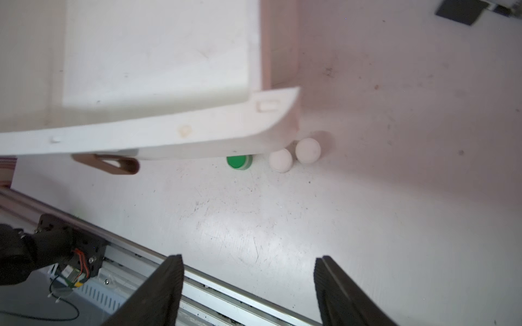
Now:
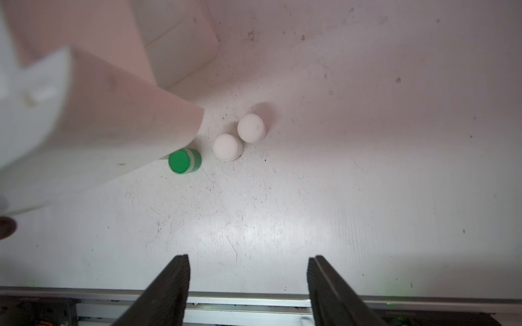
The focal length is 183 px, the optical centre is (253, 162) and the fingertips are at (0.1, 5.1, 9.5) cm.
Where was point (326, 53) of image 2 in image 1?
[395, 107]
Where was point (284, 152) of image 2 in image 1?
[329, 181]
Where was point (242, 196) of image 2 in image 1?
[278, 206]
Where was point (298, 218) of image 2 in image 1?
[324, 245]
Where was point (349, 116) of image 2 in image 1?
[401, 170]
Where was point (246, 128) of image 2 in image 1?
[304, 149]
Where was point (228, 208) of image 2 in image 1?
[263, 212]
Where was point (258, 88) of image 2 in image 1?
[322, 118]
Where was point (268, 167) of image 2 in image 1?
[310, 189]
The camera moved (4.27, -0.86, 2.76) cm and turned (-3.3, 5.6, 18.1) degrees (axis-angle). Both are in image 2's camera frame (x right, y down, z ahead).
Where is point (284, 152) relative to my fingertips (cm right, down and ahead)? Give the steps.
Match in image 1: (329, 181)
Lens distortion: small
Corrected for the turn = (329, 181) rotated by (3.3, -5.6, -18.1) degrees = (309, 149)
Parallax in x = 309 − 284 = 25 px
Pixels from centre = 309 − 253 = 56 px
Depth = (focal length × move right − pixels from centre × move ahead) / parallax = (183 × 4.27 − 56 × 2.76) / 25 = (781.41 − 154.56) / 25 = 626.85 / 25 = 25.1 cm
Right of the camera = (x − centre x) × depth / focal length = (284 − 253) × 25.1 / 183 = 4.3 cm
Down from the camera = (y − centre y) × depth / focal length = (152 − 162) × 25.1 / 183 = -1.4 cm
Offset = (right, down, depth) − fingertips = (4.3, -1.4, 25.1) − (0.1, 5.1, 9.5) = (4.2, -6.5, 15.6) cm
Between the fingers? no
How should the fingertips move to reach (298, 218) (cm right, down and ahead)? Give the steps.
Match in image 1: (324, 245)
Lens distortion: small
Corrected for the turn = (324, 245) rotated by (3.3, -5.6, -18.1) degrees = (322, 208)
Parallax in x = 322 − 298 = 24 px
Pixels from centre = 322 − 253 = 69 px
Depth = (focal length × move right − pixels from centre × move ahead) / parallax = (183 × 4.27 − 69 × 2.76) / 24 = (781.41 − 190.44) / 24 = 590.97 / 24 = 24.6 cm
Right of the camera ≈ 6.0 cm
Down from the camera ≈ 7.0 cm
Offset = (right, down, depth) − fingertips = (6.0, 7.0, 24.6) − (0.1, 5.1, 9.5) = (5.9, 1.9, 15.1) cm
Between the fingers? no
